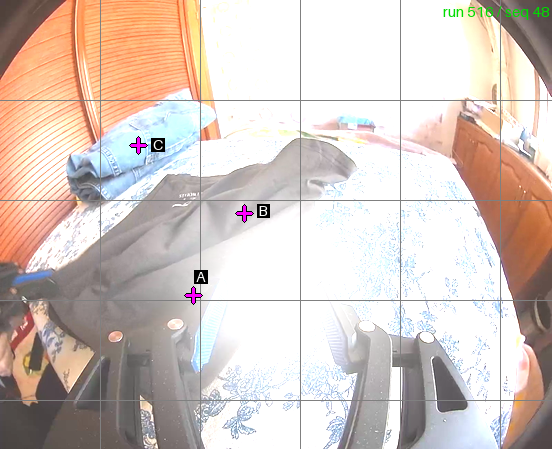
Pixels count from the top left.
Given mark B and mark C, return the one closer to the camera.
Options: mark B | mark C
mark B
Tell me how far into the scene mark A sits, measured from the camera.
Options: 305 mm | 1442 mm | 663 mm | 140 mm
140 mm
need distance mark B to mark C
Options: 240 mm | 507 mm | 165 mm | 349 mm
240 mm
